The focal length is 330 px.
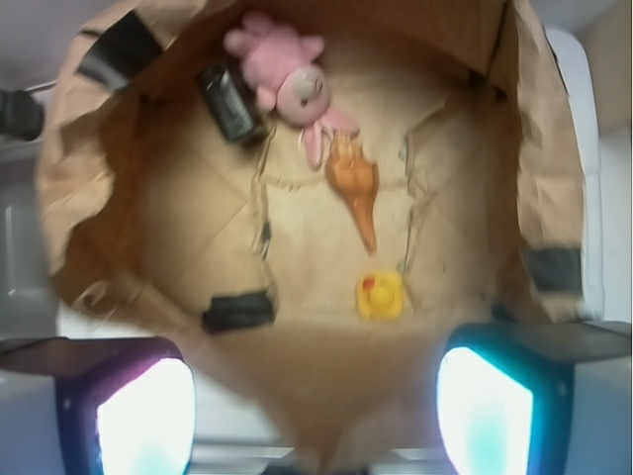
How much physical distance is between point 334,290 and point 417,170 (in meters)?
0.105

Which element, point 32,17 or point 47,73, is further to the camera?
point 47,73

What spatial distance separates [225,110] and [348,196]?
0.098 metres

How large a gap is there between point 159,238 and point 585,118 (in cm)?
32.1

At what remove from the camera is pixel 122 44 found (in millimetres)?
149

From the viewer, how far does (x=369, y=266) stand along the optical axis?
237 millimetres

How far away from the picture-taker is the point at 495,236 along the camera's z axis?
21.7 cm

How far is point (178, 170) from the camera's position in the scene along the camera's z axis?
24.1cm

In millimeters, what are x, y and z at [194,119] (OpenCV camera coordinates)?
(-79, -91, 238)

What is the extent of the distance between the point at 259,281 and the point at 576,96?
0.264 meters

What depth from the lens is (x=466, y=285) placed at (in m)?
0.227

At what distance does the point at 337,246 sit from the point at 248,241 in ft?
0.216

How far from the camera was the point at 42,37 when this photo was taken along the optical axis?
0.759 ft

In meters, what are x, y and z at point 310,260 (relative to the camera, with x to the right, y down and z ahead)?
(0.007, 0.013, 0.242)

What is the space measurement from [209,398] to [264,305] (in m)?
0.086

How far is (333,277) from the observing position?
0.240m

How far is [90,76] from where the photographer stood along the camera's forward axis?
0.146 meters

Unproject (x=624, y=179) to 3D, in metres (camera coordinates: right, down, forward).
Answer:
(0.239, -0.047, 0.215)

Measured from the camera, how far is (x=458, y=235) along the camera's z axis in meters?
0.229
